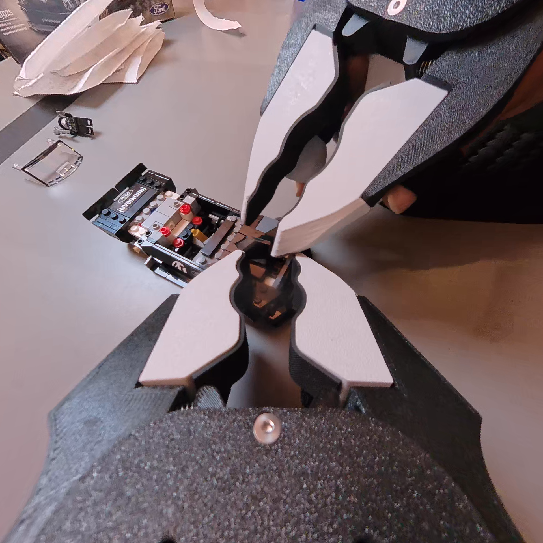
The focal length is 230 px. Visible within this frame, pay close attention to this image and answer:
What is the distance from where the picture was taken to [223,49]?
35.7 cm

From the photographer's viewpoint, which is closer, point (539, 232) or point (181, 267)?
point (181, 267)

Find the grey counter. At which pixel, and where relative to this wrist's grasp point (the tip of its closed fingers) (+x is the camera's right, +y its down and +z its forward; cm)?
(88, 323), offset (-12.9, 4.6, 1.9)

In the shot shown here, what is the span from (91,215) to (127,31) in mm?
327

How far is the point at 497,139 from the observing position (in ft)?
0.689

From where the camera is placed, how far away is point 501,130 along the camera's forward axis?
0.216 meters

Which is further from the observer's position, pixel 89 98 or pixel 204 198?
pixel 89 98

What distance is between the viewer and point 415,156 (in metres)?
0.082

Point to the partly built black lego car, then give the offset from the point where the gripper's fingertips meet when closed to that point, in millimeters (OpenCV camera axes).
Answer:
[164,226], offset (-79, -25, 29)

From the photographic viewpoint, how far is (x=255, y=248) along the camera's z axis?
14.5 centimetres

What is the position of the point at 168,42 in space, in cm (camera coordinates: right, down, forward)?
(-16.8, -37.4, 37.2)

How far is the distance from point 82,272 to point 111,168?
0.123 m

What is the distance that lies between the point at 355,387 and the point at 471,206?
20.2 cm

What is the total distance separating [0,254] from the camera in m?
0.191

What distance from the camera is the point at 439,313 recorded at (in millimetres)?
159

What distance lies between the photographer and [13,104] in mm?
298

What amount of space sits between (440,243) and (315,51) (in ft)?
0.536

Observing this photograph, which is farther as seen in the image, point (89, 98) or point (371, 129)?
point (89, 98)

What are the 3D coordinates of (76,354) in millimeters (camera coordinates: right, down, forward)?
(-131, 56, 153)
